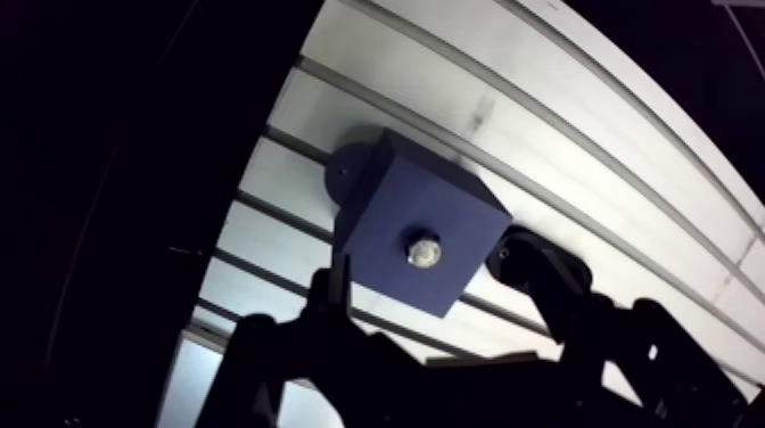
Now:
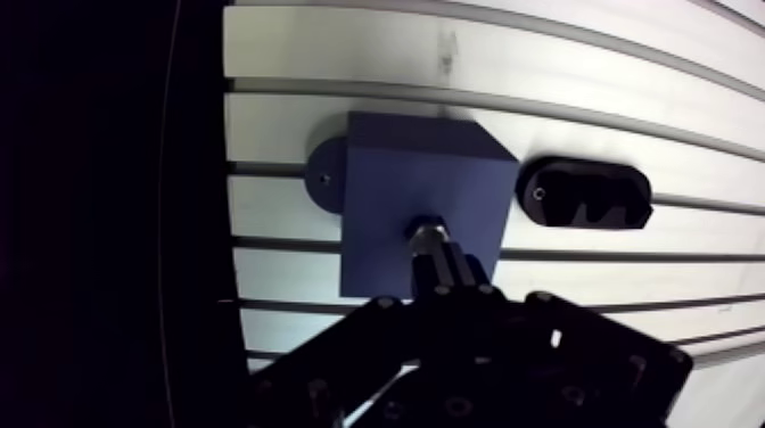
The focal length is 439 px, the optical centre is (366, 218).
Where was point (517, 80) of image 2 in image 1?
[523, 157]
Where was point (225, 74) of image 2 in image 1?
[301, 51]
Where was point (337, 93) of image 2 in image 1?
[382, 109]
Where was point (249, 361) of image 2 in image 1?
[196, 308]
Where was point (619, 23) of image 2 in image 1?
[618, 145]
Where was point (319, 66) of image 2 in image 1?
[379, 81]
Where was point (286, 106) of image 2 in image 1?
[337, 100]
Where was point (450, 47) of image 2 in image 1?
[485, 111]
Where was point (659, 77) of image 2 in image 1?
[631, 199]
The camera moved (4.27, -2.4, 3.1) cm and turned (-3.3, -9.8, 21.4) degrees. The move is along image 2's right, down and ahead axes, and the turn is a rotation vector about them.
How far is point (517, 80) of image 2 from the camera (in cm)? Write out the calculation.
In image 1: (523, 157)
Lens distortion: too large to triangulate
Estimated depth ≈ 23.2 cm
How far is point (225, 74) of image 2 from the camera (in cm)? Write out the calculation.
In image 1: (301, 51)
Lens distortion: too large to triangulate
Estimated depth ≈ 22.6 cm
